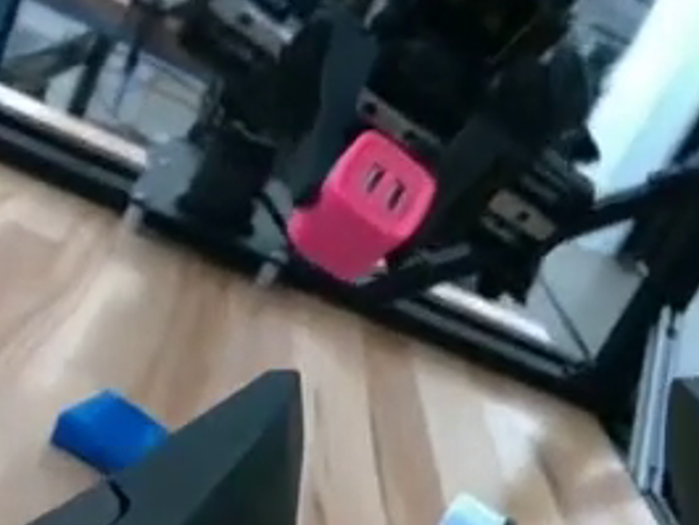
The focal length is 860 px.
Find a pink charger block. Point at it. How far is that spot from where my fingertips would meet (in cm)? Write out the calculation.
Where the fingertips would meet: pixel (482, 423), depth ≈ 11.0 cm
Pink charger block: pixel (365, 215), depth ≈ 27.8 cm
Ahead = object depth - fingertip depth = 27.8 - 11.0 = 16.8 cm
Right of the fingertips ≈ -2.2 cm
Down from the fingertips ≈ -3.8 cm
Total distance = √(ahead² + right² + down²) = √(16.8² + (-2.2)² + (-3.8)²) = 17.4 cm
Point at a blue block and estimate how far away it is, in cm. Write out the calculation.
Position in the image: (109, 433)
Opposite edges: (91, 466), (126, 401)
Size in the image = √((126 - 91)² + (466 - 401)²) = 74 px
Physical size ≈ 3.3 cm
Distance = focal length · physical size / size in the image = 860 · 3.3 / 74 = 38.4 cm
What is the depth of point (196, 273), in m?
0.608
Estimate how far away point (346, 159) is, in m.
0.283
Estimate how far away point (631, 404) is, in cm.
71.7
